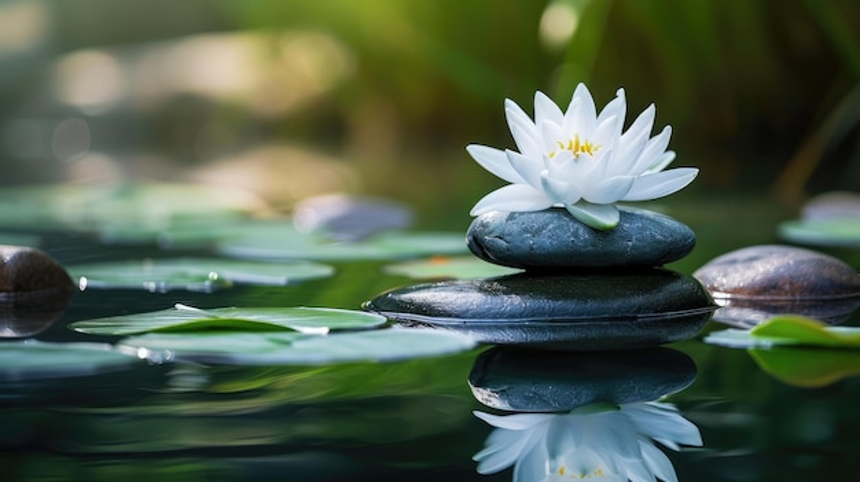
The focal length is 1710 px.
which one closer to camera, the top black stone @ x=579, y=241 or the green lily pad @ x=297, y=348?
green lily pad
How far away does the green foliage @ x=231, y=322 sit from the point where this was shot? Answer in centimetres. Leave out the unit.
73.0
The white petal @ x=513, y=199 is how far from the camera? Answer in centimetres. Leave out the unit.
81.2
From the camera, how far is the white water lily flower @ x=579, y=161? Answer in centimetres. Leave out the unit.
78.2
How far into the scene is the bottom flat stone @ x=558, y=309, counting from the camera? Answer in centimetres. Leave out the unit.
78.5
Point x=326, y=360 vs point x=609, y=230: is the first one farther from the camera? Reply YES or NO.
NO
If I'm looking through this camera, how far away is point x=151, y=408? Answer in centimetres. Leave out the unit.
63.1
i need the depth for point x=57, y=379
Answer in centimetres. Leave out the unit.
66.6
